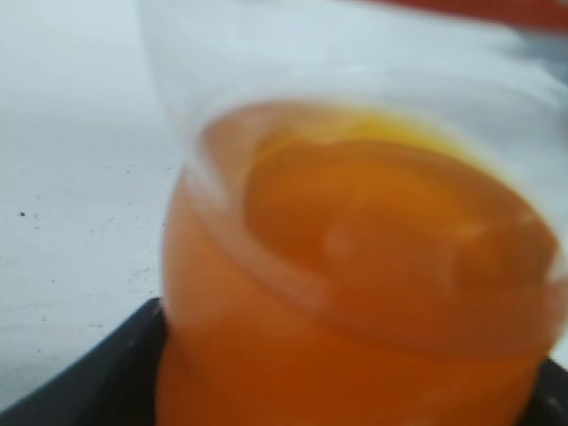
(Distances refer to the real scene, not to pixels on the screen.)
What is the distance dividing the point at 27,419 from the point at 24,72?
22.2cm

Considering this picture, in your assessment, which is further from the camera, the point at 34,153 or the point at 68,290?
the point at 34,153

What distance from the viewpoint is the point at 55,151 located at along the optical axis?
211 mm

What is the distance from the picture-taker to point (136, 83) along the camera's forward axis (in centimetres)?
26.5

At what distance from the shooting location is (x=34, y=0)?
33.0 centimetres

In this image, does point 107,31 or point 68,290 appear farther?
point 107,31

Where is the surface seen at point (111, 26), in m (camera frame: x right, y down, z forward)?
(-0.098, -0.105, 0.316)

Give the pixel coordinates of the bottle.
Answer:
[361, 280]

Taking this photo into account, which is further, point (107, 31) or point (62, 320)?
point (107, 31)

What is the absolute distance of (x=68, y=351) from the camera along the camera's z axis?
0.143 meters

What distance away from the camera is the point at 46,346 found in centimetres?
14.3

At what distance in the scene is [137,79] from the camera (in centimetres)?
26.9

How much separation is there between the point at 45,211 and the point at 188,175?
4.9cm

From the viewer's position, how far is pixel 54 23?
306 millimetres

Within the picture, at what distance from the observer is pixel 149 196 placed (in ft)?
0.649

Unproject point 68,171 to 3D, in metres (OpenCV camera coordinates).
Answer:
(-0.077, -0.015, 0.202)

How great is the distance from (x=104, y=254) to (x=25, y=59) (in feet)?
0.474
